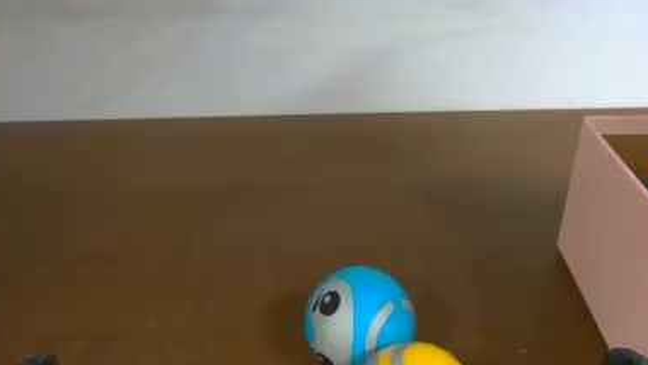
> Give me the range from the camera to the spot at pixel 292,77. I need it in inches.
Its depth is about 24.1 in.
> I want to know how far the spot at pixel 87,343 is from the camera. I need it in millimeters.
Somewhere near 339 mm.
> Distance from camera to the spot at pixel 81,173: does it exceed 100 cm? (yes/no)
No.
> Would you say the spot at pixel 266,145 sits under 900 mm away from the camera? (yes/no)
Yes.
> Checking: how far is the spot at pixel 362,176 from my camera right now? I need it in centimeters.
The spot at pixel 362,176 sits about 50.1 cm away.
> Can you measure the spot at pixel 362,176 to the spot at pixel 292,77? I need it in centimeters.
Roughly 17.0 cm.
